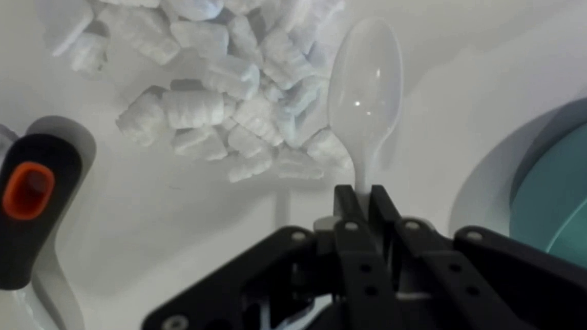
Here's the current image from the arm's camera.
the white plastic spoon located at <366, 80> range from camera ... 16.9 cm
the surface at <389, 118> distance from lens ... 17.5 cm
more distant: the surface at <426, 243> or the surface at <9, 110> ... the surface at <9, 110>
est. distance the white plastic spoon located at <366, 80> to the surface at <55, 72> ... 15.9 cm
